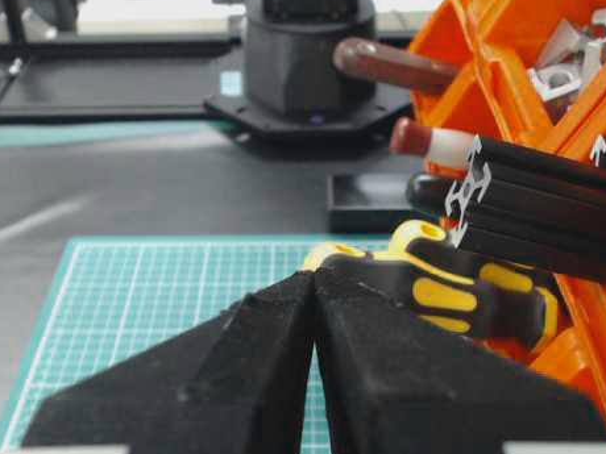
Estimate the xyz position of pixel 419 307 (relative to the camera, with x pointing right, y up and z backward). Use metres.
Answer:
(0.041, -0.028, -0.303)

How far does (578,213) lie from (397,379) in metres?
0.107

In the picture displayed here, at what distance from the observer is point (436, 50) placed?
516 millimetres

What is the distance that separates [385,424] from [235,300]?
1.572 ft

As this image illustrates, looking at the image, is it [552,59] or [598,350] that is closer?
[598,350]

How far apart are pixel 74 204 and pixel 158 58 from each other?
26.0 cm

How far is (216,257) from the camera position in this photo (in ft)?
1.958

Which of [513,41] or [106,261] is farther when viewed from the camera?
[106,261]

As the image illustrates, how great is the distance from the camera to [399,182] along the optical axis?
25.78 inches

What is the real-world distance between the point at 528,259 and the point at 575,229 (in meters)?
0.012

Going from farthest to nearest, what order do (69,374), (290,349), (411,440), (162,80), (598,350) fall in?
1. (162,80)
2. (69,374)
3. (598,350)
4. (290,349)
5. (411,440)

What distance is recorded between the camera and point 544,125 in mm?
259

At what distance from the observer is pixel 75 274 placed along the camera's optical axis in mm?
581

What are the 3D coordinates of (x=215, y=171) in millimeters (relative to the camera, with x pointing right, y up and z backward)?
(-70, 44, -688)

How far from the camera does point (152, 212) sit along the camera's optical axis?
642mm

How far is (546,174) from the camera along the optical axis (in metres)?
0.188

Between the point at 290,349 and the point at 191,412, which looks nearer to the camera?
the point at 191,412

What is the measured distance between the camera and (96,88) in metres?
0.807

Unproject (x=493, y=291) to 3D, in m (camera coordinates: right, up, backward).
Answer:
(0.070, -0.024, -0.312)

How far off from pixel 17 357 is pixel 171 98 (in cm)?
34.2

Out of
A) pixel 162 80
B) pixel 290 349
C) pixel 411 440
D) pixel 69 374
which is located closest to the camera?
pixel 411 440

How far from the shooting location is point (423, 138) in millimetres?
411

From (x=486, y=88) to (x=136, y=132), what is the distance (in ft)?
1.571
